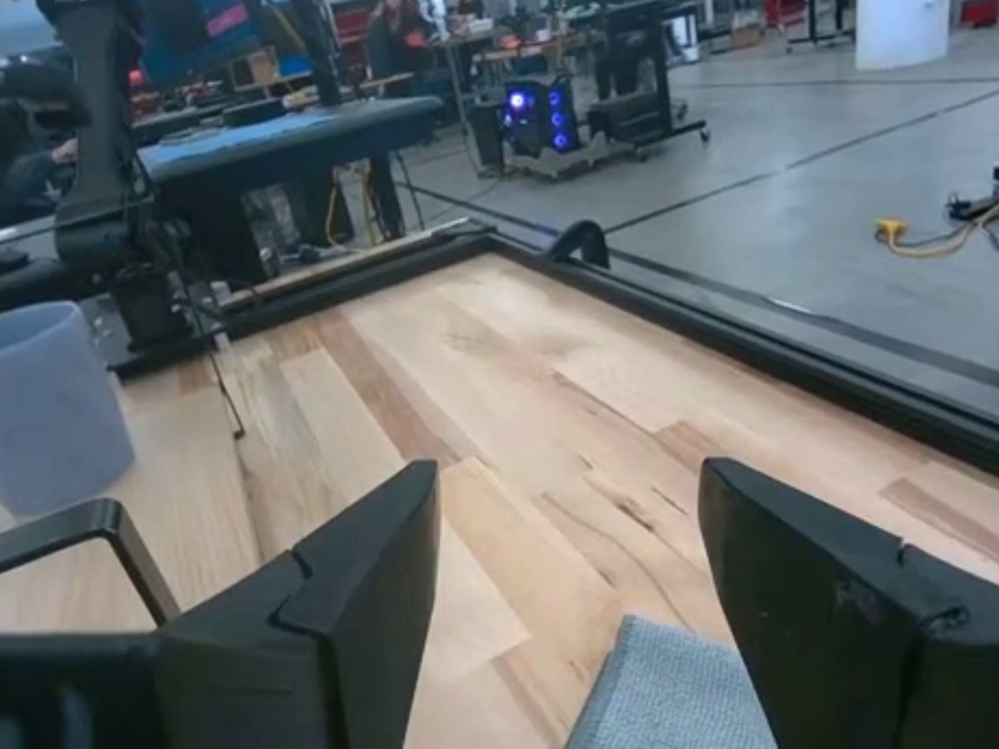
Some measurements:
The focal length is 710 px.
Since the grey cloth seen at (670, 702) won't move, the blue-grey mug must go to the right in the image to meet it.
Vertical direction in the photo, the grey cloth seen at (670, 702) to the blue-grey mug: up.
